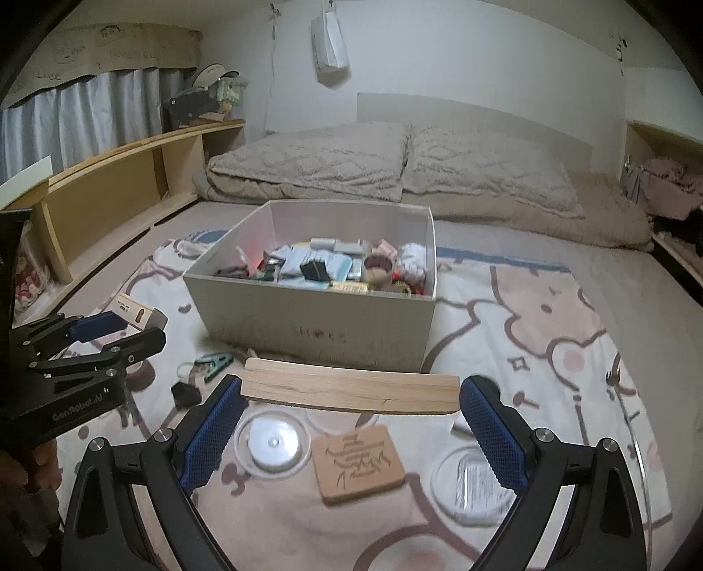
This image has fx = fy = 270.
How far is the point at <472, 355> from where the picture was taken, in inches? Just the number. 12.6
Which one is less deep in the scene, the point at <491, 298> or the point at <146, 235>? point at <491, 298>
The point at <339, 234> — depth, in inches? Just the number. 19.6
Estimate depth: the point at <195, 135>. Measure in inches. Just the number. 30.6
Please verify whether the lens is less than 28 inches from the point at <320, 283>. yes
